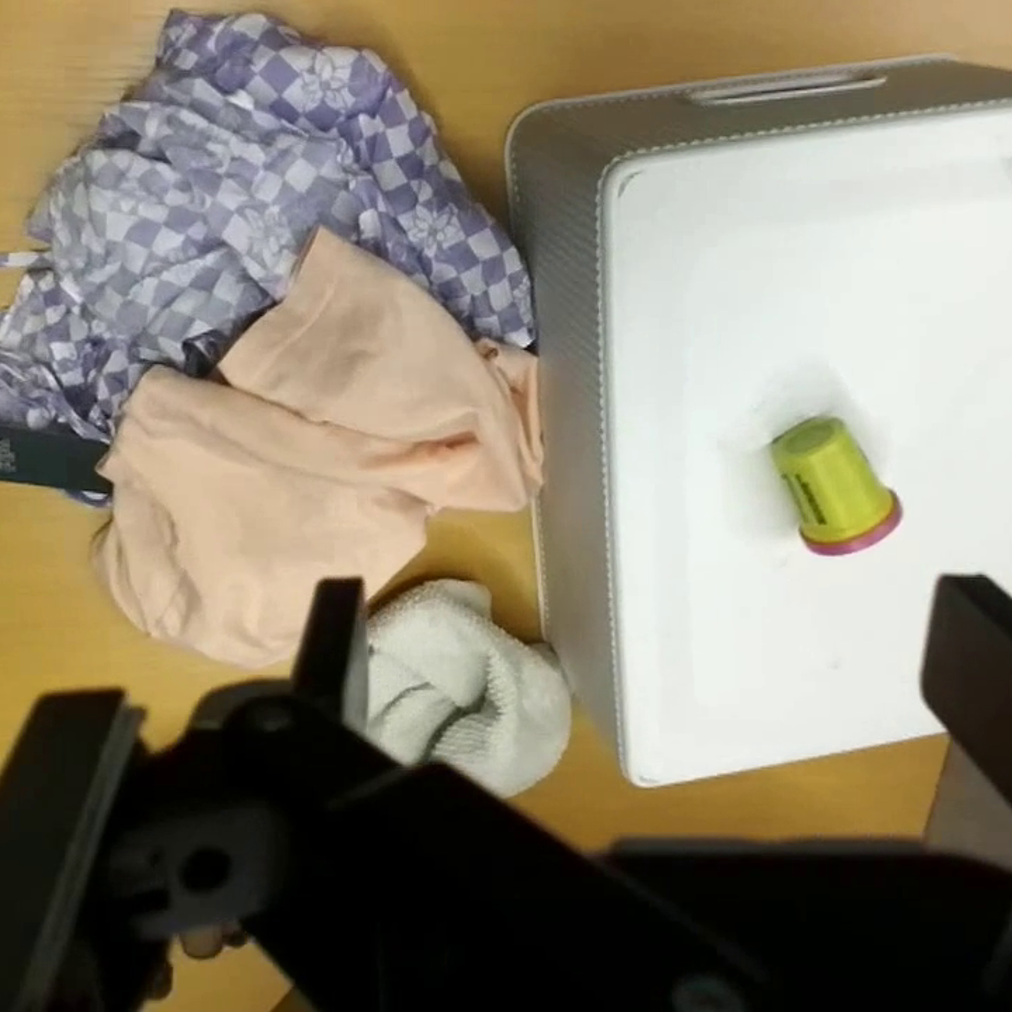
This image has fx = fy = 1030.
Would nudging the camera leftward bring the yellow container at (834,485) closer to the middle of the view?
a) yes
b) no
b)
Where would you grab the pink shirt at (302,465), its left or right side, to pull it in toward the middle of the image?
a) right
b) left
a)
